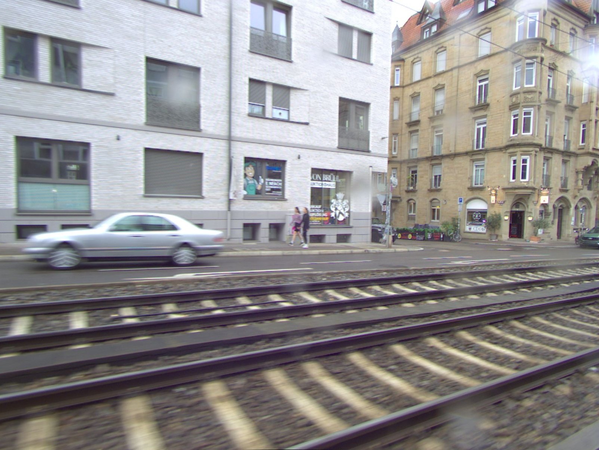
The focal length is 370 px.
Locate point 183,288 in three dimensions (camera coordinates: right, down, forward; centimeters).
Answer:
(-215, 113, 674)

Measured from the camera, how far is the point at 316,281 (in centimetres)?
775

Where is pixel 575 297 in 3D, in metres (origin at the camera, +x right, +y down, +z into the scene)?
(5.47, 1.39, 7.47)

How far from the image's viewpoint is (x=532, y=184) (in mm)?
29250

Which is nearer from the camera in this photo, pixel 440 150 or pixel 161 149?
pixel 161 149

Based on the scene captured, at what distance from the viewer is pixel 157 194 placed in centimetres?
1459

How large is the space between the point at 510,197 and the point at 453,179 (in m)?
5.36

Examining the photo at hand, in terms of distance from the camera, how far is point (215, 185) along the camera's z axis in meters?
15.9

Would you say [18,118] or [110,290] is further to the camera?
[18,118]

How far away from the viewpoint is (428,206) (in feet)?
120

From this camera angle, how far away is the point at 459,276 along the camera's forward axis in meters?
10.1

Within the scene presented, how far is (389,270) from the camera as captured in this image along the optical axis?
9.83 m

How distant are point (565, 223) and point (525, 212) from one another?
6.58m

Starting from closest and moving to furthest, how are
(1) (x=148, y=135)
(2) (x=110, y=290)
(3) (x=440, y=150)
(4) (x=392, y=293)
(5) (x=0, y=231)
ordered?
(2) (x=110, y=290), (4) (x=392, y=293), (5) (x=0, y=231), (1) (x=148, y=135), (3) (x=440, y=150)

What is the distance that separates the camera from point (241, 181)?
54.6 ft

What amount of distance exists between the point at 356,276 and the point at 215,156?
979 centimetres

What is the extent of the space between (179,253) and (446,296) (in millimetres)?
6711

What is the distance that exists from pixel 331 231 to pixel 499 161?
19.2 meters

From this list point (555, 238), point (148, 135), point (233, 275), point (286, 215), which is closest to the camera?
point (233, 275)

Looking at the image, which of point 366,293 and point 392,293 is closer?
point 392,293

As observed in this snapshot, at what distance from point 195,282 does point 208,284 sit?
0.24m

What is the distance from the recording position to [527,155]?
29.0 m

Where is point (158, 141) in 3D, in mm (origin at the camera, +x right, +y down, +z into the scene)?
(-5594, -3185, 14528)
